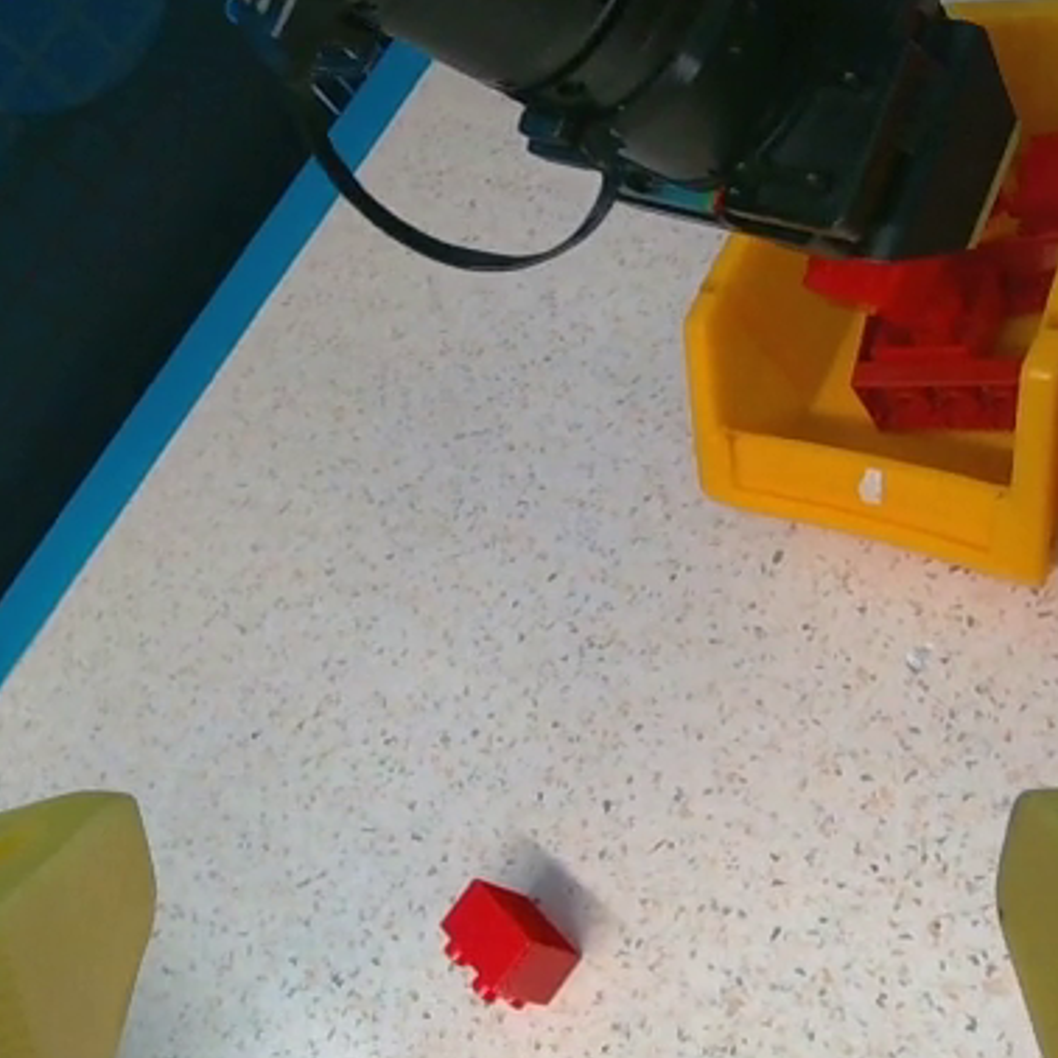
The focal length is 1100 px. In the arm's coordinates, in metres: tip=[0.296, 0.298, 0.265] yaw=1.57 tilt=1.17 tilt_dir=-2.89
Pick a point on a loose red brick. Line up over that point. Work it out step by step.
Loose red brick: at (508, 944)
Spot straight below the gripper: below the image
Error right in the image ≈ -0.152 m
Error up in the image ≈ 0.051 m
Image right, in the arm's axes = (cos(yaw), sin(yaw)) = (cos(1.57), sin(1.57)) = (0.001, 1.000)
Image up, in the arm's axes = (-sin(yaw), cos(yaw)) = (-1.000, 0.001)
Move = error right × image right + error up × image up = -0.152 × (0.001, 1.000) + 0.051 × (-1.000, 0.001) = (-0.051, -0.152) m
New position = tip + move = (0.296, 0.298) + (-0.051, -0.152) = (0.245, 0.146) m
Length of the move = √((-0.051)² + (-0.152)²) = 0.160 m
Lined up to begin with (within 0.02 m)? 0.160 ≥ 0.02, so no
